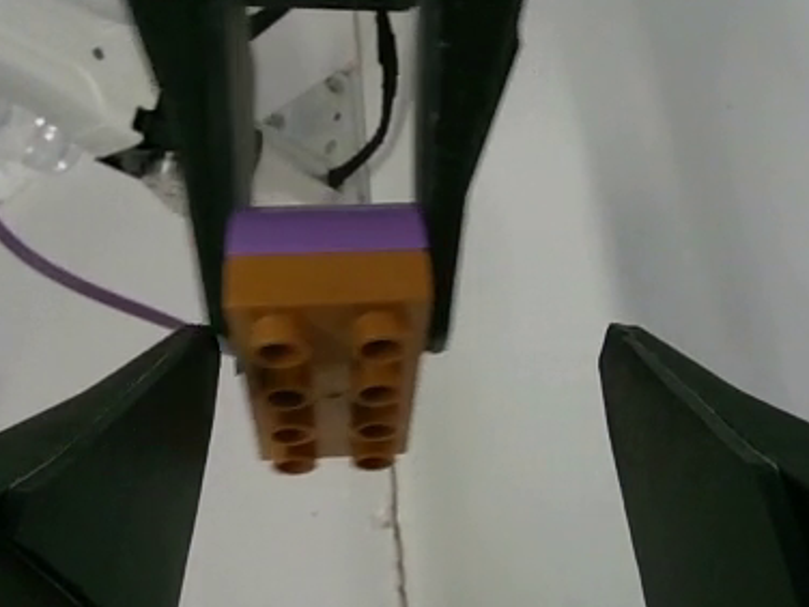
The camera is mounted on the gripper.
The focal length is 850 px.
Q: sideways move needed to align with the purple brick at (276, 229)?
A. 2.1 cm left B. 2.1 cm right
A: A
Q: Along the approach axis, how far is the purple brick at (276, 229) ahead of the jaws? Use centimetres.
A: 0.8 cm.
